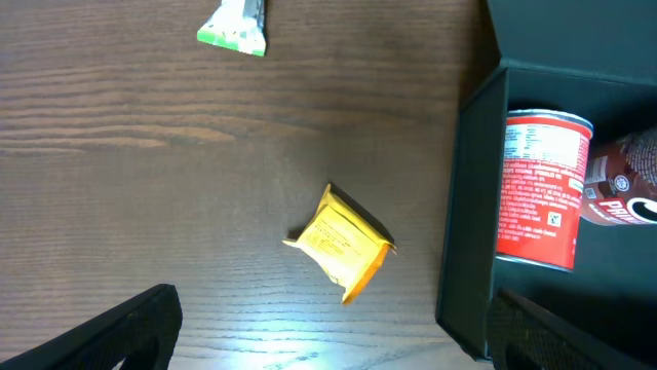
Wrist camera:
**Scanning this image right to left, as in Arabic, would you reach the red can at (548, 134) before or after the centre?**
before

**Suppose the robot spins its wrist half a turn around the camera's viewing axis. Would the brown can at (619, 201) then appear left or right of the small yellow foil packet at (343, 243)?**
left

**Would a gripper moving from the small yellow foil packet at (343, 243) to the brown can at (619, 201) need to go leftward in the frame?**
no

